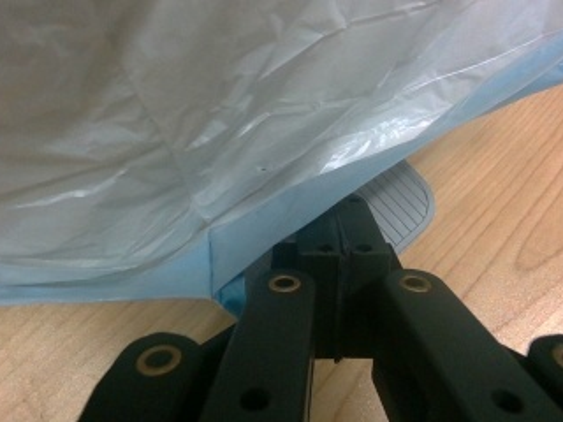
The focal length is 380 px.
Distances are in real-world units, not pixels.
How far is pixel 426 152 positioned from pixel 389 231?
52mm

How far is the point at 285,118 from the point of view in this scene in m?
0.06

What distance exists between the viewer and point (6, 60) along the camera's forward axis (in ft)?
0.12

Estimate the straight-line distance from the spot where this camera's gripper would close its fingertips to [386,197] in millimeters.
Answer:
19

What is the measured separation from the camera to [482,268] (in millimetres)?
121

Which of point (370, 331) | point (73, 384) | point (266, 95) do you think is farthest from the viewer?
point (73, 384)

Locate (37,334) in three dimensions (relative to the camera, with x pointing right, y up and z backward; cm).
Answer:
(-7.6, -3.9, -12.0)

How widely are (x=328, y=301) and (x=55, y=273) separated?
0.05 metres

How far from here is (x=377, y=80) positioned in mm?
63

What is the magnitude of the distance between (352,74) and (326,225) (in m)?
0.04

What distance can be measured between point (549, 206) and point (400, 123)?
97 mm

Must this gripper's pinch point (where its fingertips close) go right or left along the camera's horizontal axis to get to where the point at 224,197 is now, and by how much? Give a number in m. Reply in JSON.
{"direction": "left", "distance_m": 0.023}

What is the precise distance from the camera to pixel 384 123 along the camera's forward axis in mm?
67

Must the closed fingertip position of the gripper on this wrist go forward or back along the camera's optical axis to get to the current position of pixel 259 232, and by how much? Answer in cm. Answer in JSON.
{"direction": "back", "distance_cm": 3.9}

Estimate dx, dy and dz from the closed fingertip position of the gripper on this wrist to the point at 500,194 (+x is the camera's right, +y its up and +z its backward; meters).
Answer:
(0.065, 0.008, -0.022)

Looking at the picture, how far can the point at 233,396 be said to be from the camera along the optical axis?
0.157 ft

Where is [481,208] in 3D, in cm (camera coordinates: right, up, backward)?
(7.0, 0.1, -13.1)

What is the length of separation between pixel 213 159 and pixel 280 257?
0.098 ft

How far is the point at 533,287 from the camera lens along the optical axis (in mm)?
117

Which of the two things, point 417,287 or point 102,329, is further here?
point 102,329

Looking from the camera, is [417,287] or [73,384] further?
[73,384]

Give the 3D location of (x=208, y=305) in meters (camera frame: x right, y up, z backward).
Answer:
(-0.023, -0.030, -0.121)

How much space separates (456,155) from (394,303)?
9.6 centimetres

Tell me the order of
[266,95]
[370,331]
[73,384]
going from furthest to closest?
[73,384], [370,331], [266,95]

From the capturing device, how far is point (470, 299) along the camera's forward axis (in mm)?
116

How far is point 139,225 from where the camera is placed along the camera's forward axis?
69 mm

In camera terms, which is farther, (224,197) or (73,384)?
(73,384)
